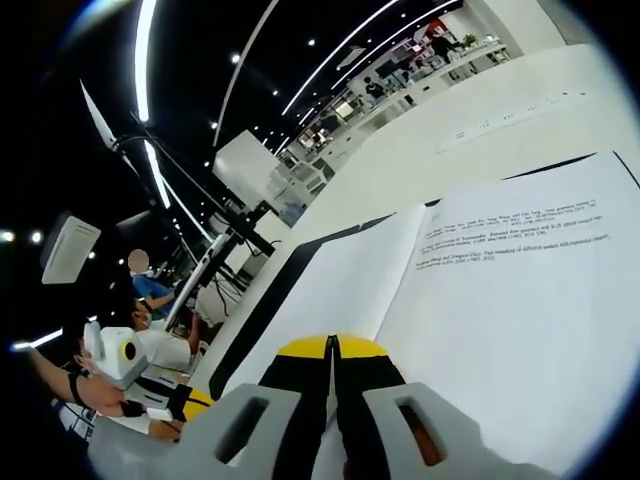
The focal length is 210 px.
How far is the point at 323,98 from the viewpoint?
15.850ft

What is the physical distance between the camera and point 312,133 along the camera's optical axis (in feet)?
16.14

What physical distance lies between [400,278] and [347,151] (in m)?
2.56

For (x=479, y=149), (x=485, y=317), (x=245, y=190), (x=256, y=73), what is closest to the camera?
(x=485, y=317)

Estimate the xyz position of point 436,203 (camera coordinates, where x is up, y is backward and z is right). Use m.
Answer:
(0.039, -0.177, 0.101)

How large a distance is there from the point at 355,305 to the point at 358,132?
251.9 centimetres

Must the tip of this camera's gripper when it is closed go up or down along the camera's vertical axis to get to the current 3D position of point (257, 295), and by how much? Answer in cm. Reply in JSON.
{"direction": "down", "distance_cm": 4.0}

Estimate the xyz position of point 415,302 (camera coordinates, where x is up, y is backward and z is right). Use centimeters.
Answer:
(-3.4, -11.6, 5.2)

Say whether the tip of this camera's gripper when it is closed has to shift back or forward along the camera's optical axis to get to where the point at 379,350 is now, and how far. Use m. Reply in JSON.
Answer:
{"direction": "back", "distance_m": 0.036}

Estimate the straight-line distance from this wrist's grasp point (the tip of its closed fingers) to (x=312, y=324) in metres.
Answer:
0.06

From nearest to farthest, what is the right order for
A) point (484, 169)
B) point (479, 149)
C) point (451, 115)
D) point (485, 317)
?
point (485, 317), point (484, 169), point (479, 149), point (451, 115)

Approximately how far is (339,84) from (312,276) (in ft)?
20.45

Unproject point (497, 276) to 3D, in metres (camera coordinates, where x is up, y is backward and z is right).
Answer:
(-0.016, -0.082, 0.086)

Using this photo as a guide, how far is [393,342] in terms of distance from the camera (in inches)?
4.21

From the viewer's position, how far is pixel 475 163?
169 mm

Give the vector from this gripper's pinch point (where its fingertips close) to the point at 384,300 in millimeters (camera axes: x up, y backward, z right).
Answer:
(23, -13, 35)

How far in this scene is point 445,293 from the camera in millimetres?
103

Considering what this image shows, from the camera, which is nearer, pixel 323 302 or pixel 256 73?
pixel 323 302

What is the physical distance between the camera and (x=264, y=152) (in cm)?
443.6

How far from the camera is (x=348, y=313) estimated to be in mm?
159

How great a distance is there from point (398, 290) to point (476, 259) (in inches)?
2.20

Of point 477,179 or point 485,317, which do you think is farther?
point 477,179

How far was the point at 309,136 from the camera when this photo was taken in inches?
194.97

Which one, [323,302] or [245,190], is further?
[245,190]

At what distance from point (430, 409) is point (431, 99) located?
869 millimetres

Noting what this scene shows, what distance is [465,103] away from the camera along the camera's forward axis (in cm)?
30.6

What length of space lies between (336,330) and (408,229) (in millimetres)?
103
